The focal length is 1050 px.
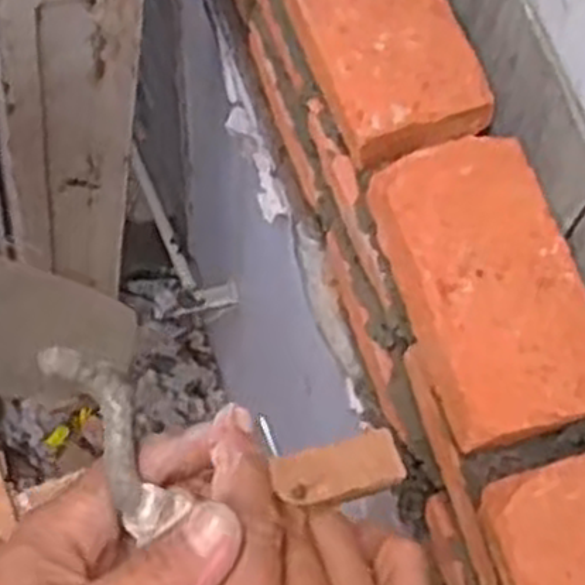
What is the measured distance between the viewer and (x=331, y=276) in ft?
3.14

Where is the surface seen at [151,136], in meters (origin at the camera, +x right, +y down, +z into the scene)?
(-0.278, -0.307, 2.051)

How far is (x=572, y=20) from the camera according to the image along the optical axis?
25.23 inches

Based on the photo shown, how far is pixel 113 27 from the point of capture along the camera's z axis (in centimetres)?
90.7

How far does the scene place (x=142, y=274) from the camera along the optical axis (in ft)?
7.32

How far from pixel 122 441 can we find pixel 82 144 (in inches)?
30.53

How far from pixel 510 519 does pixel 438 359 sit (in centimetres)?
11.3

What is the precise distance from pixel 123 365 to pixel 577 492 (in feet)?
1.30

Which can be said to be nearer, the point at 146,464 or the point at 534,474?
the point at 146,464

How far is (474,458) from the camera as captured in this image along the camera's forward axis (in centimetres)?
71.4

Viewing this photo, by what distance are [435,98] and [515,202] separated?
98 mm

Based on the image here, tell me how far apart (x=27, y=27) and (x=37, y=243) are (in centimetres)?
39.9

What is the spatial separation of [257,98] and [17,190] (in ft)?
0.96

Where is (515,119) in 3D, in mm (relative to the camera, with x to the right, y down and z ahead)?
(153, -120, 743)

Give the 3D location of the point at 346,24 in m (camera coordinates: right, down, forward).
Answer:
(0.039, -0.198, 0.783)

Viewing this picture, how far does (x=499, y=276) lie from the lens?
2.317ft

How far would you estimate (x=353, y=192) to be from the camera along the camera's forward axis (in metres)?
0.81

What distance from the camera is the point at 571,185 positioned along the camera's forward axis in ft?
2.29

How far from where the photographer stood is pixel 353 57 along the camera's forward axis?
0.77m
